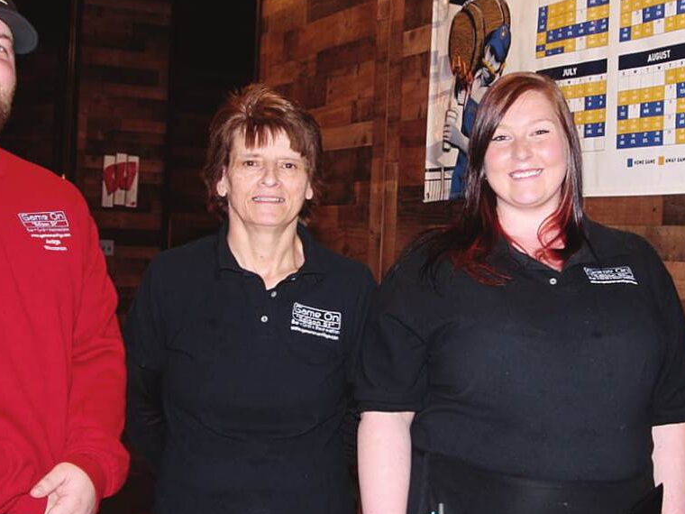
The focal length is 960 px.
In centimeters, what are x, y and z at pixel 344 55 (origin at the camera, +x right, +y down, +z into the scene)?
(1, -87, 419)

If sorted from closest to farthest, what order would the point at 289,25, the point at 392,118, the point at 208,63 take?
the point at 392,118, the point at 289,25, the point at 208,63

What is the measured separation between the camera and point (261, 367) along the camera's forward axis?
195 cm

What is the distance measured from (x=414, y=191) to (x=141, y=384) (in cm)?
178

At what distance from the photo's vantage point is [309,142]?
211cm

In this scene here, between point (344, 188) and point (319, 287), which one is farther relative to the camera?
point (344, 188)

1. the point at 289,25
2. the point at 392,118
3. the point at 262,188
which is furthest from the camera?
the point at 289,25

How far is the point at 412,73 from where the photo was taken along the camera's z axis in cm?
372

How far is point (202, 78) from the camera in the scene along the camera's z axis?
13070mm

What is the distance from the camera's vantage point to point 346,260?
2153 millimetres

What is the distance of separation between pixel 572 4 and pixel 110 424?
189 cm

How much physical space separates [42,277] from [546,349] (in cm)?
96

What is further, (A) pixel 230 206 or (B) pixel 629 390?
(A) pixel 230 206

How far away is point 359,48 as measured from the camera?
13.4 feet

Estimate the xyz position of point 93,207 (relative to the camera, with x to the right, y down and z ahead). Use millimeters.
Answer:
(-2061, -405, 8239)

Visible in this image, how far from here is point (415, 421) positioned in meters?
1.78

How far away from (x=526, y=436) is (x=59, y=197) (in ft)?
3.50

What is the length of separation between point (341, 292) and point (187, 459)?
0.46 metres

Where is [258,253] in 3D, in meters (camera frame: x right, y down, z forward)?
(-0.18, -0.01, 2.07)

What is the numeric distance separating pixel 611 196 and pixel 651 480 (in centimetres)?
126

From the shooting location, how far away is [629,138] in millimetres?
2723

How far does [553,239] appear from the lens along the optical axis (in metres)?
1.81

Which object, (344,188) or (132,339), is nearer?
(132,339)
